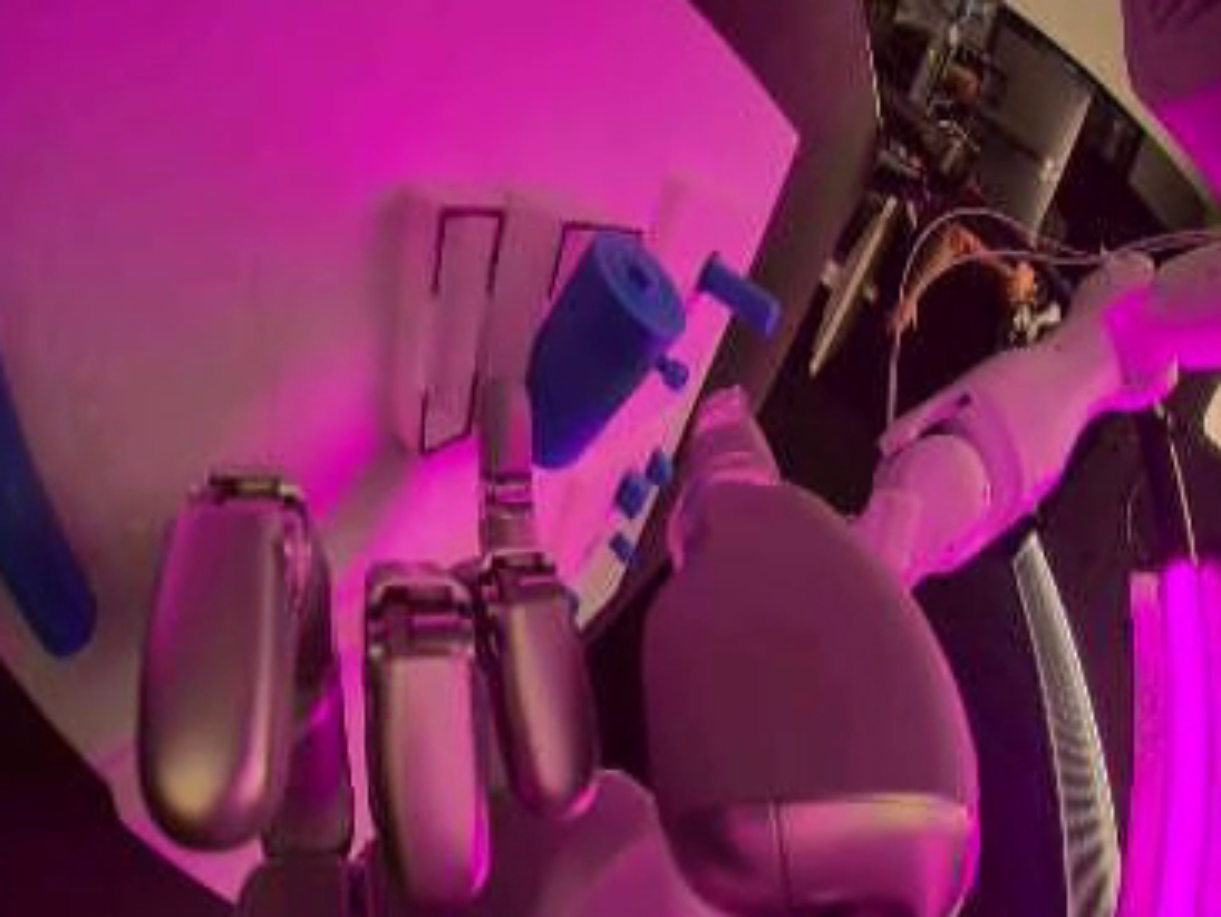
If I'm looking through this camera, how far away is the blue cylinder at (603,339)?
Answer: About 11.5 centimeters
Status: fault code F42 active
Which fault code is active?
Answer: F42
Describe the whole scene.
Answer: Metallic robot fingers reach over a pale work surface lit by strong pink-magenta light. Several blue parts of different shapes lie on the surface, near a pale block with black bracket-like lines. Off to the right are a light-coloured jointed arm and a dark area with clutter and wires.
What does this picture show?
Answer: A robot hand is held over a table with blue parts on it, under bright magenta lighting.
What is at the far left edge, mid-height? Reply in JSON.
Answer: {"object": "long blue strip with a rounded end"}
